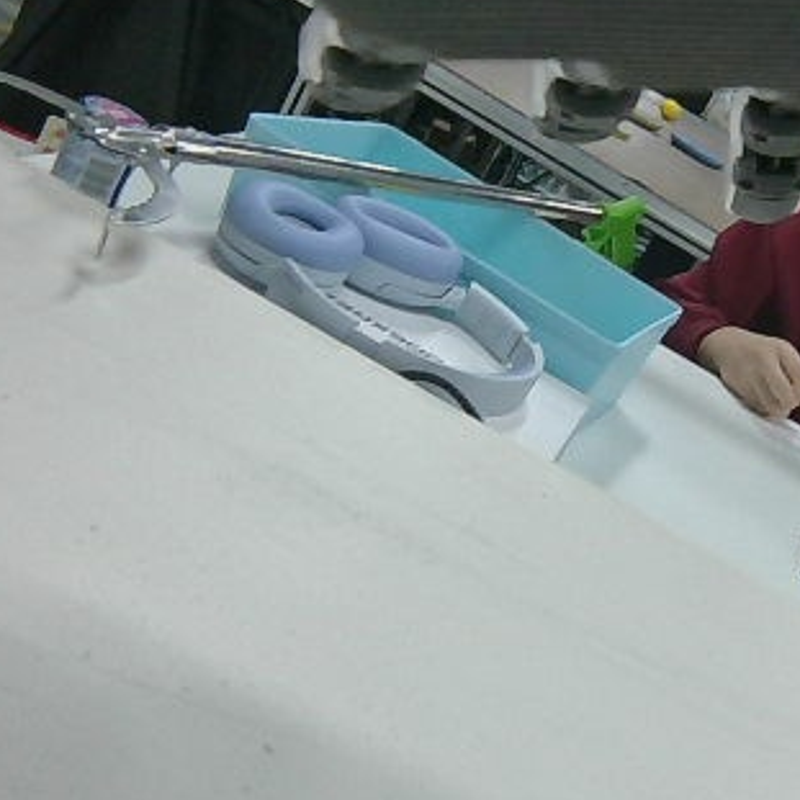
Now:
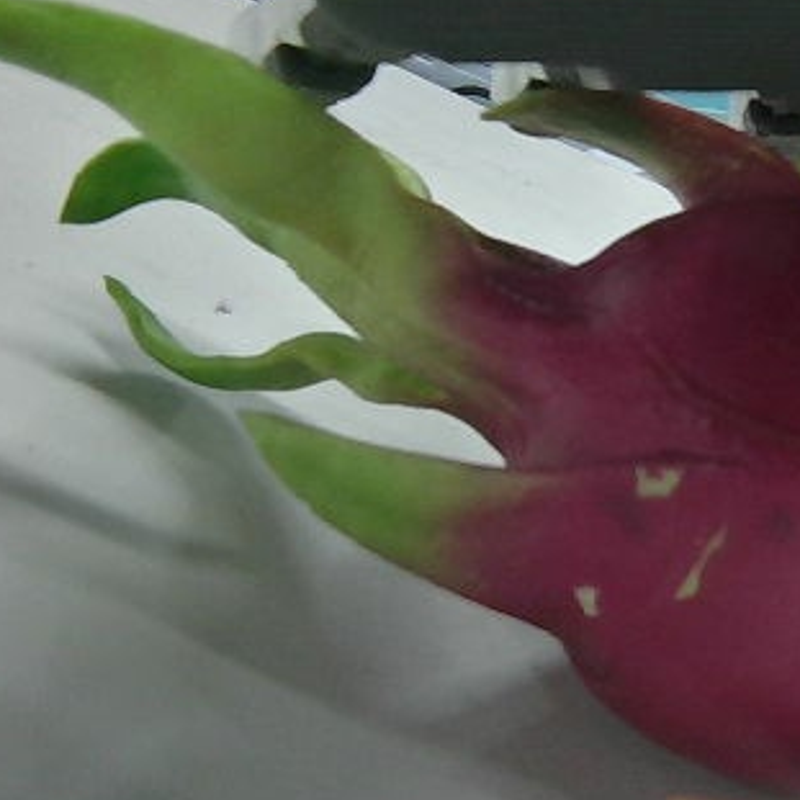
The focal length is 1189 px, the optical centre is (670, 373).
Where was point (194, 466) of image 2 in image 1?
out of view
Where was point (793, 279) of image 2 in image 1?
out of view
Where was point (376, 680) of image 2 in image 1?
out of view
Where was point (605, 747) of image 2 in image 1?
out of view
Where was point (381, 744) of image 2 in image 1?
out of view
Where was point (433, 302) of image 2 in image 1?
out of view
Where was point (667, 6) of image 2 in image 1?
on the gripper
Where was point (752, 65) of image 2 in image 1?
on the gripper
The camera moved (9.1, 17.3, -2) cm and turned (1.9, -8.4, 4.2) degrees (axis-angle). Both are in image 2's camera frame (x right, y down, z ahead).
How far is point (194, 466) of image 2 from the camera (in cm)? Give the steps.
Match in image 1: out of view, so can't triangulate
Depth ≈ 23.5 cm
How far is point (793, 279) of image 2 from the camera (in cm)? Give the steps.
Match in image 1: out of view, so can't triangulate
Depth ≈ 14.9 cm
